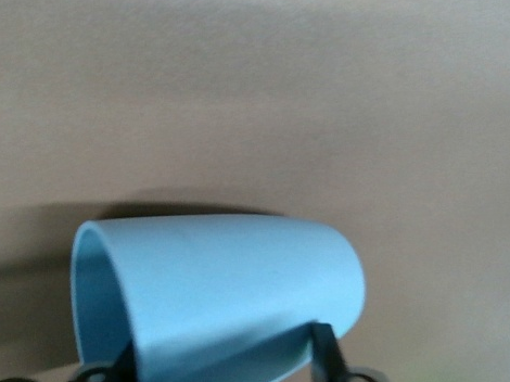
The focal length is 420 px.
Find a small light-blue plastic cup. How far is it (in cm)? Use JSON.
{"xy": [214, 296], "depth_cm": 12.3}
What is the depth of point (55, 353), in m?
0.175
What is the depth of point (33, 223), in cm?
15.1
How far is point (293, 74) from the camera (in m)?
0.176
